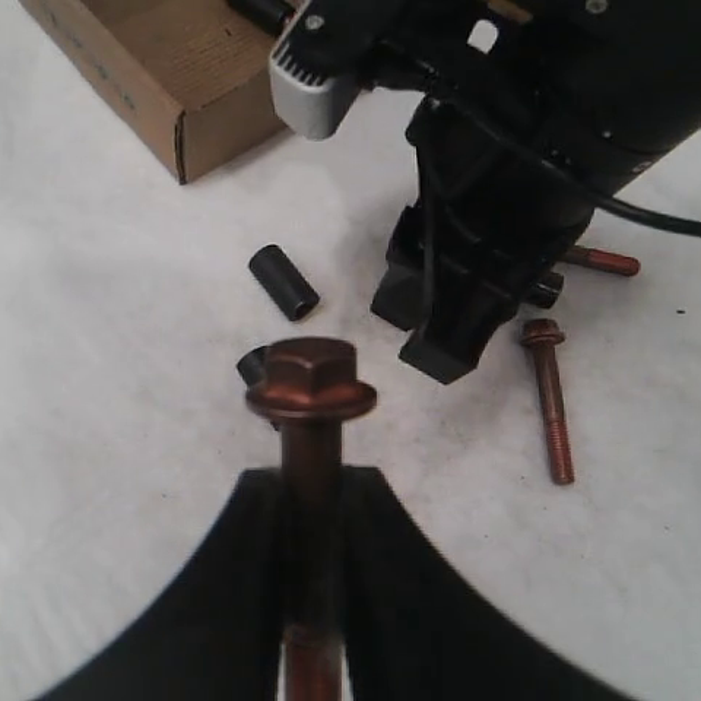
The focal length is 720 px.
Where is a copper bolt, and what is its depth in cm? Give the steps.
Position in the image: (541, 336)
Edge pixels: (541, 319), (552, 477)
Span in pixels = sqrt((552 - 541)**2 + (477 - 319)**2) = 158 px
Actual span ~ 7.3 cm
Distance from the camera = focal length * actual span / span in pixels = 720 * 7.3 / 158 = 33.3 cm
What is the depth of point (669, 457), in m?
0.335
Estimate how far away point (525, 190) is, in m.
0.228
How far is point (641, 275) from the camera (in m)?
0.378
